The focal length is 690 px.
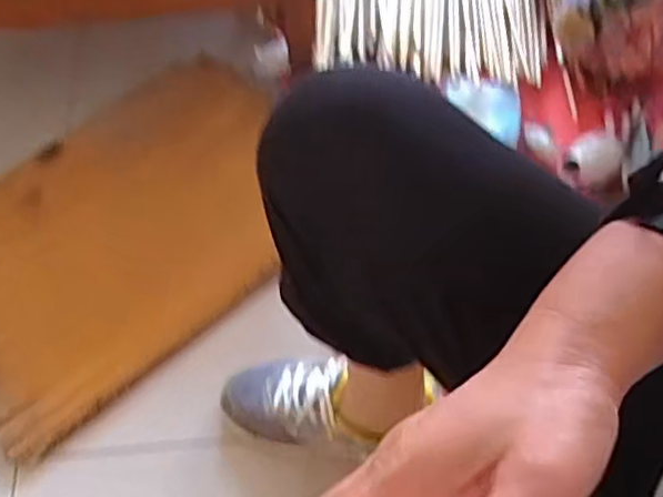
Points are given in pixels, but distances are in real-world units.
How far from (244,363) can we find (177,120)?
0.396 metres

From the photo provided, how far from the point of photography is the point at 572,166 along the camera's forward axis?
3.191 feet

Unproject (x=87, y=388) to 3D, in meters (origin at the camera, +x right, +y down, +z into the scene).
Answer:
(-0.284, 0.163, 0.782)

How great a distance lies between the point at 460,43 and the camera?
1.246 m

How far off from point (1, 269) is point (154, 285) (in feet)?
0.648

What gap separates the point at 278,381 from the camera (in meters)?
0.768

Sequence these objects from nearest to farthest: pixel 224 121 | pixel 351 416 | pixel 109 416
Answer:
pixel 351 416, pixel 109 416, pixel 224 121

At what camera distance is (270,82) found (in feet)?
3.796

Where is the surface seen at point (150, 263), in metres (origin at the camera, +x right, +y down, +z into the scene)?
(-0.237, 0.020, 0.887)

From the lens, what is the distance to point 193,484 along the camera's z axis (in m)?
0.761

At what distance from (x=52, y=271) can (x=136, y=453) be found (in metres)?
0.261

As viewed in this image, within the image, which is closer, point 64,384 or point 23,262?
point 64,384

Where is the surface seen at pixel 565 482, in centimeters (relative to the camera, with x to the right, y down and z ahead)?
(7.4, 7.4, 22.3)

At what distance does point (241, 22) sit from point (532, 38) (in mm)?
474

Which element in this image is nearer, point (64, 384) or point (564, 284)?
point (564, 284)

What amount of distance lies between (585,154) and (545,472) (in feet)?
2.761

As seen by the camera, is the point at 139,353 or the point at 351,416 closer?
the point at 351,416

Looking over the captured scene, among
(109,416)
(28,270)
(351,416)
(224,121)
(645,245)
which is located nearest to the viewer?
(645,245)

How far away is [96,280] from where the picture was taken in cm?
85.3

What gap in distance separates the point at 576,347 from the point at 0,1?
0.944 m

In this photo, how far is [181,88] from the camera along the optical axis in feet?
3.393

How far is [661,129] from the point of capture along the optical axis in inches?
40.23

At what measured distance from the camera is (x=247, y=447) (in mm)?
760
